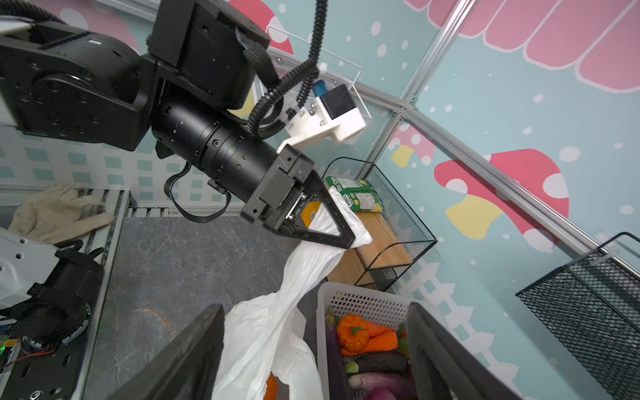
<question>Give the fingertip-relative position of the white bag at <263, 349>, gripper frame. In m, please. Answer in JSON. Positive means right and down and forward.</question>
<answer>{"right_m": -0.053, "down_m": 0.163, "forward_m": 0.083}</answer>
